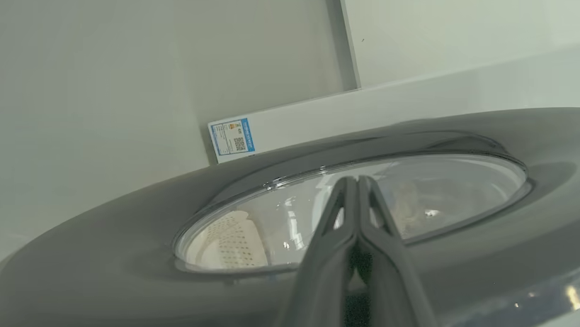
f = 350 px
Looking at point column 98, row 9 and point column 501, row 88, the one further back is point column 98, row 9.
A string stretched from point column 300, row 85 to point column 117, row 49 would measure 53 centimeters.
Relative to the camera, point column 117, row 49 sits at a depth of 64 centimeters.
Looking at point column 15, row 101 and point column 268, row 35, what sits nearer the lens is point column 15, row 101.
